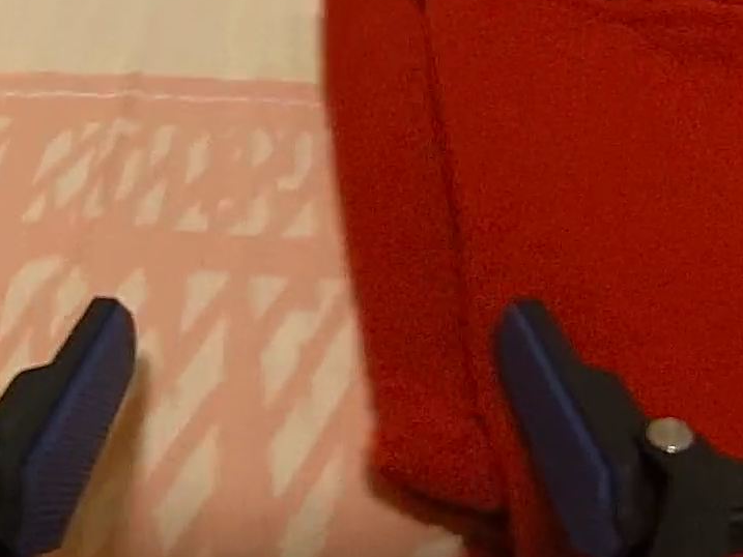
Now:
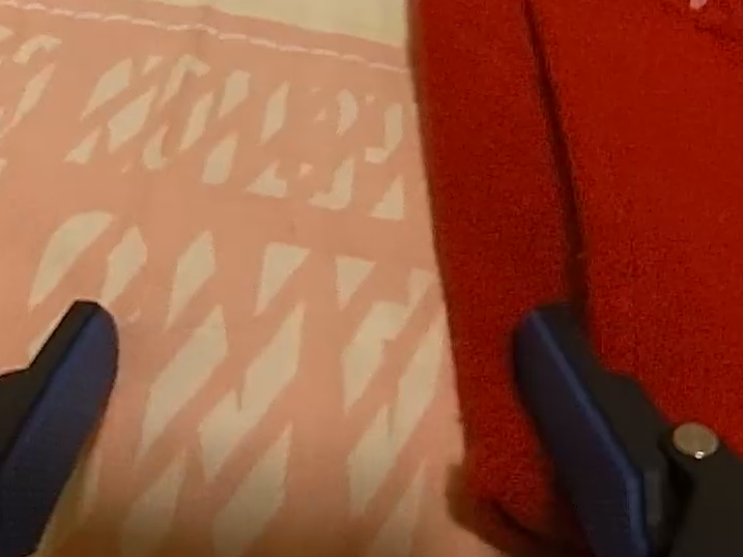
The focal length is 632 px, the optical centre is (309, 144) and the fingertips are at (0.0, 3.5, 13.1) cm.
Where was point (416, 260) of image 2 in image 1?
[325, 270]
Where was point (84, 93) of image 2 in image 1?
[34, 162]
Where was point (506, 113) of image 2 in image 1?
[407, 128]
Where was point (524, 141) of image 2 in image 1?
[415, 154]
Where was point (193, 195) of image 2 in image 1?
[128, 237]
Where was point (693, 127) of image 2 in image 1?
[596, 116]
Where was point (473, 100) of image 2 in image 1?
[376, 122]
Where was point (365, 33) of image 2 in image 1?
[278, 75]
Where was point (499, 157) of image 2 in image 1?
[393, 171]
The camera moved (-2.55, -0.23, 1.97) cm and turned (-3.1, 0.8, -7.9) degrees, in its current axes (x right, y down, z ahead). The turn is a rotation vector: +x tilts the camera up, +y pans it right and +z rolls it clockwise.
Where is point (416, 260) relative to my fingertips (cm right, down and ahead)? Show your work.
Same point in image 1: (325, 270)
Lens distortion: small
With the camera's turn undone = (325, 270) rotated by (3.1, -0.8, 7.9) degrees = (301, 235)
Parallax in x = 301 - 416 = -115 px
Pixels from centre = 301 - 309 = -8 px
Depth = (focal length * move right - pixels from centre * move ahead) / parallax = (632 * (-2.55) - (-8) * 1.97) / (-115) = (-1611.6 - (-15.76)) / (-115) = -1595.84 / (-115) = 13.9 cm
Right of the camera = (x - centre x) * depth / focal length = (416 - 309) * 13.9 / 632 = 2.4 cm
Down from the camera = (y - centre y) * depth / focal length = (260 - 144) * 13.9 / 632 = 2.6 cm
From the fingertips = (right, down, depth) - fingertips = (2.4, 2.6, 13.9) - (0.0, 3.5, 13.1) = (2.4, -0.9, 0.8) cm
Would closing now pinch that exact spot? maybe
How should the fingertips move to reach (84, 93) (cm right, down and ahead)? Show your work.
Same point in image 1: (34, 162)
Lens distortion: too large to triangulate
Depth ~ 15.1 cm
Right of the camera ~ -5.6 cm
Down from the camera ~ -1.3 cm
From the fingertips = (right, down, depth) - fingertips = (-5.6, -1.3, 15.1) - (0.0, 3.5, 13.1) = (-5.6, -4.8, 2.0) cm
Would closing now pinch that exact spot? no
